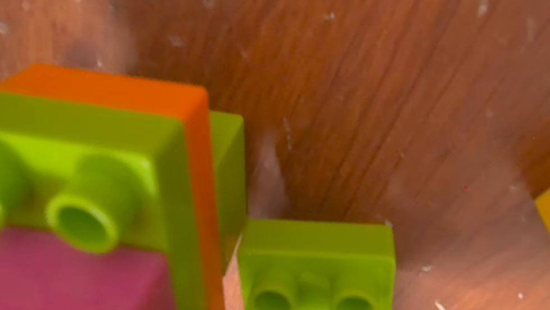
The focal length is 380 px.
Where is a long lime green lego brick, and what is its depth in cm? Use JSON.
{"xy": [226, 125], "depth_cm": 8.1}
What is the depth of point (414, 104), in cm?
8.0
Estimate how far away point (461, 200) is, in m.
0.091
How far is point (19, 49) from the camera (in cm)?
8.6
